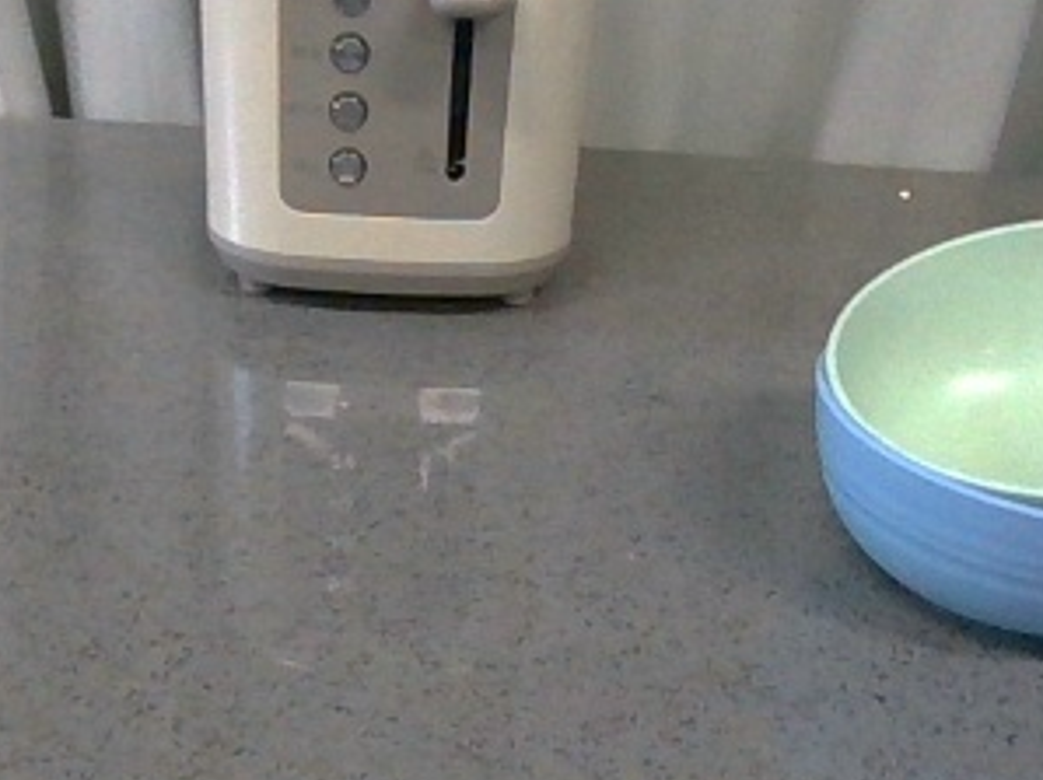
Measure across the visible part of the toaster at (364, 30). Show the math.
Actual size: about 14.7 cm
Edge pixels: (203, 24), (588, 39)
Size in the image = sqrt((588 - 203)^2 + (39 - 24)^2) = 385 px
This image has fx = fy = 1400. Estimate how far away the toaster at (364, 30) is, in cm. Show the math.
Distance = focal length * actual size / size in the image = 1400 * 14.7 / 385 = 53.5 cm
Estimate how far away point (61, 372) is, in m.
0.520
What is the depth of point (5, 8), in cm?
77.1
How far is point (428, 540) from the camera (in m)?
0.431
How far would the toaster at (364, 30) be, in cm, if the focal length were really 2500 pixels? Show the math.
Distance = focal length * actual size / size in the image = 2500 * 14.7 / 385 = 95.5 cm
